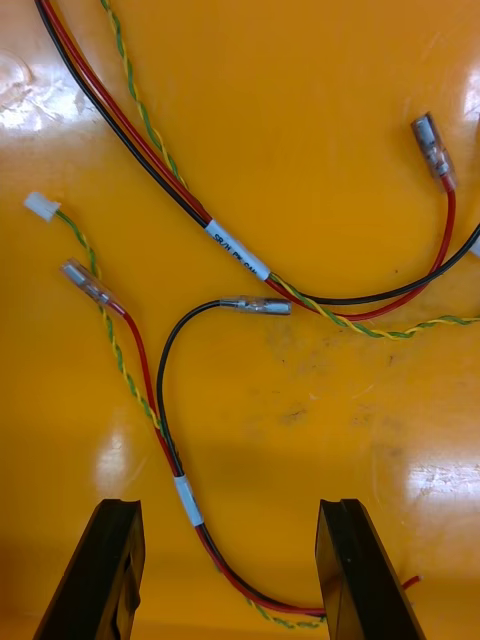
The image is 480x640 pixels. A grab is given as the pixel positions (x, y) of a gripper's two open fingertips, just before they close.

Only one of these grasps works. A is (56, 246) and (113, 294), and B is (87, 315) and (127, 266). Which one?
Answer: B

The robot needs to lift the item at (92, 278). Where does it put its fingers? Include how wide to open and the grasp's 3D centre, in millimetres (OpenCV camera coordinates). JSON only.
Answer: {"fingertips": [[74, 316], [132, 261]], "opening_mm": 27, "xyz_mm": [-41, -10, 125]}

